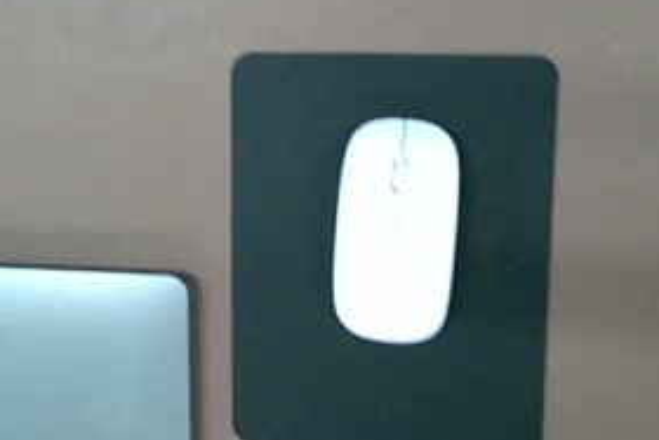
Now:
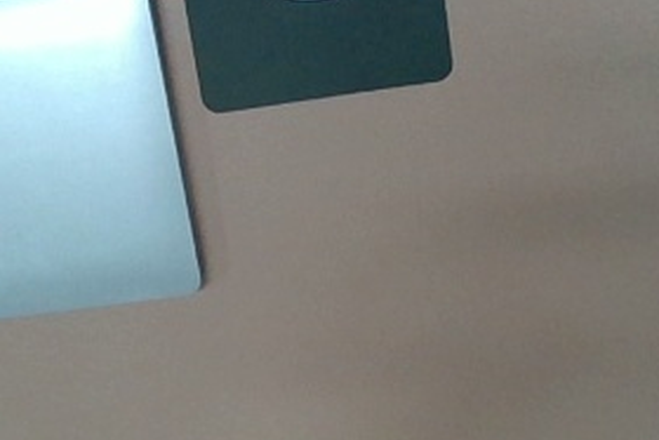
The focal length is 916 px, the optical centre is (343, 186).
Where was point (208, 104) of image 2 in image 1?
[238, 431]
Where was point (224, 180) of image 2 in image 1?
out of view
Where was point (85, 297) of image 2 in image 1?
out of view
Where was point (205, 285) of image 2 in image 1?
out of view
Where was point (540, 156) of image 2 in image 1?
out of view
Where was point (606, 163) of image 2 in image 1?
out of view
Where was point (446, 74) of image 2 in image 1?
out of view
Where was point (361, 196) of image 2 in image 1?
out of view
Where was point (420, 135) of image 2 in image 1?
out of view
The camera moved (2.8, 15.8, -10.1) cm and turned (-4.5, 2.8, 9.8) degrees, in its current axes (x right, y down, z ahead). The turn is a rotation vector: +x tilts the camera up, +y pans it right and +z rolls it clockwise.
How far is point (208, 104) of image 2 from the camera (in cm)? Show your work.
Same point in image 1: (238, 431)
Lens distortion: small
Corrected for the turn = (238, 431) rotated by (4.5, -2.8, -9.8) degrees = (232, 375)
Parallax in y = 375 − 104 = 271 px
Pixels from centre = 375 − 186 = 189 px
Depth = (focal length × move down − pixels from centre × move ahead) ÷ parallax = (916 × 15.8 − 189 × (-10.1)) ÷ 271 = (14472.8 − (-1908.9)) ÷ 271 = 16381.7 ÷ 271 = 60.4 cm
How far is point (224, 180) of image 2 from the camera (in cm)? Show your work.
Same point in image 1: out of view, so can't triangulate
Depth by eye ≈ 60.9 cm
